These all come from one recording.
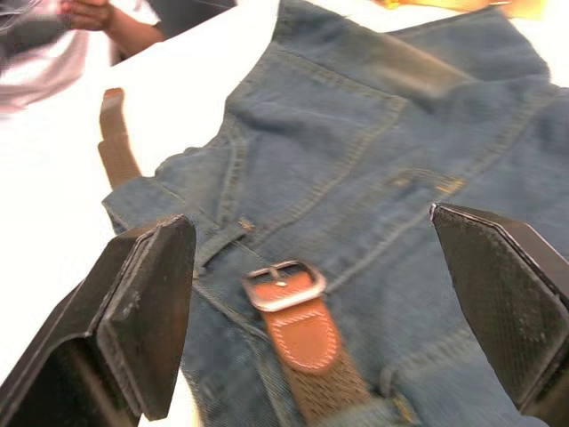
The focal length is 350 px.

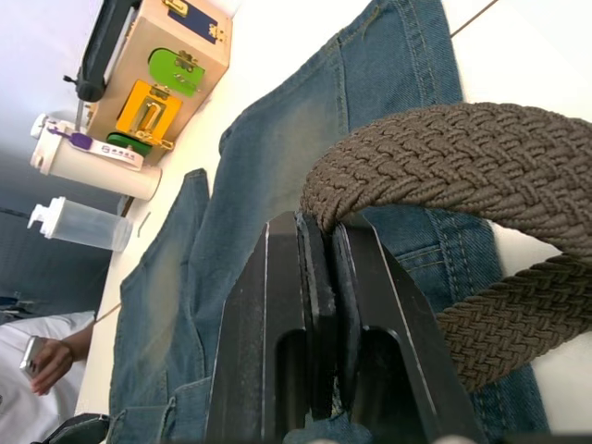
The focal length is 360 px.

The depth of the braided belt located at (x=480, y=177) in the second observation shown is 66 mm.
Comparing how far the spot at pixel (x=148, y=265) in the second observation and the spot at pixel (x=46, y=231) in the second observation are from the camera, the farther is the spot at pixel (x=46, y=231) in the second observation.
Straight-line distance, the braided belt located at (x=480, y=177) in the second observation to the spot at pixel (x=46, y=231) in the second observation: 744 mm.
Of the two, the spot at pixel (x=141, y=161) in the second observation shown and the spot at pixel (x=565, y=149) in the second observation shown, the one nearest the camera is the spot at pixel (x=565, y=149) in the second observation shown.
